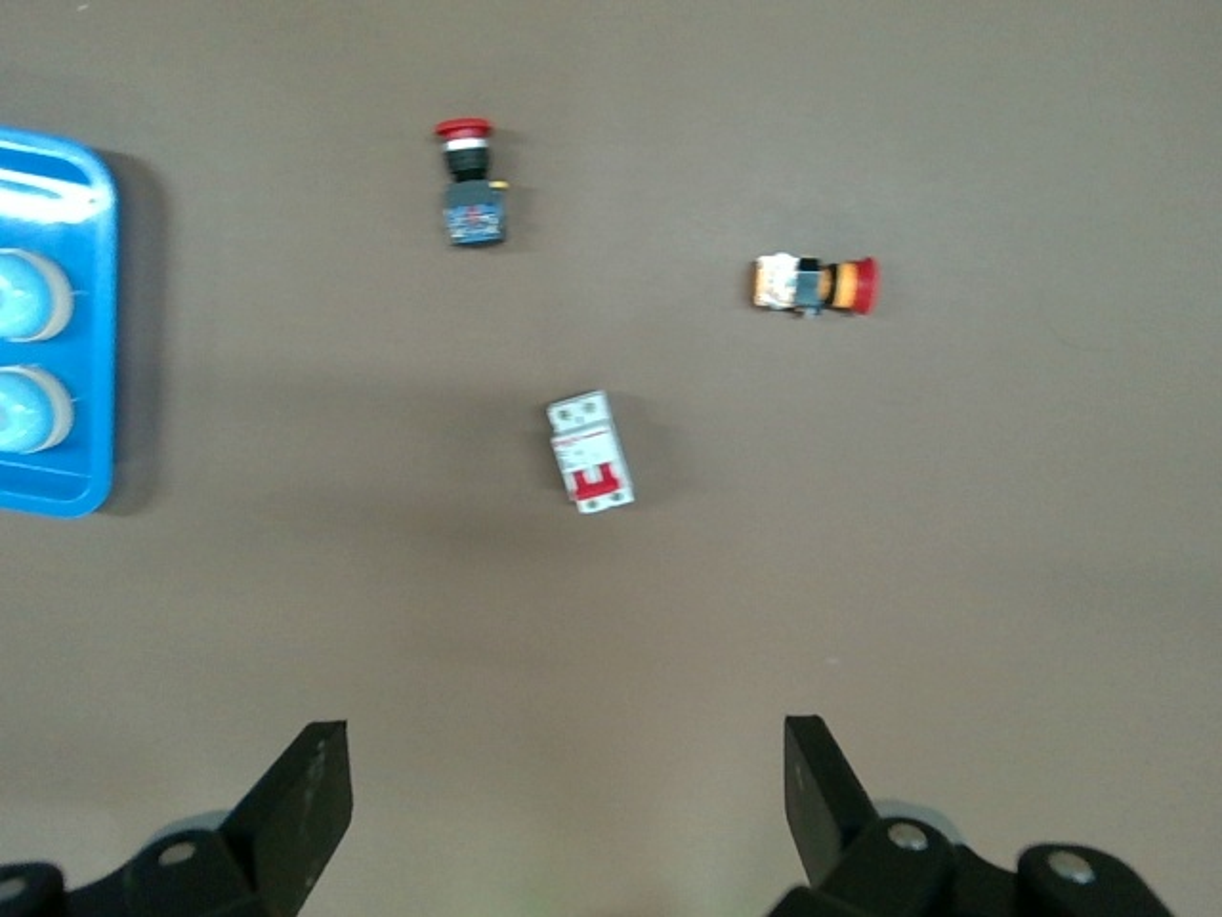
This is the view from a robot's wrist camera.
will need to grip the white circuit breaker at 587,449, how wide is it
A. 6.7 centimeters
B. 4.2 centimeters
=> B
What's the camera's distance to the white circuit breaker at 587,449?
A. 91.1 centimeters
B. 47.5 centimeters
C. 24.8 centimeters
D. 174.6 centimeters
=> B
